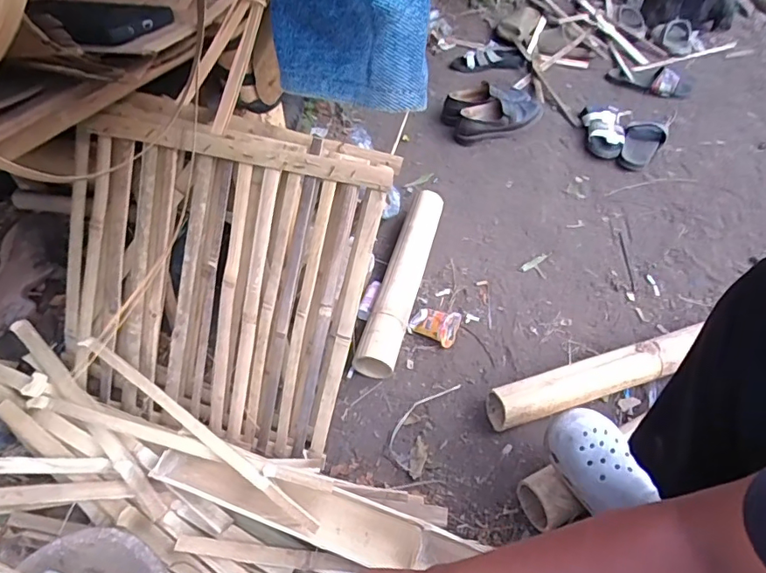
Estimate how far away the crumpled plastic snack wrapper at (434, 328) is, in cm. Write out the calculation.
Opposite edges: (409, 321), (456, 336)
Real size ≈ 10.0 cm
Size in the image = √((456 - 409)² + (336 - 321)²) = 49 px
Focal length ≈ 500 px
Distance = focal length · real size / size in the image = 500 · 10.0 / 49 = 102.0 cm
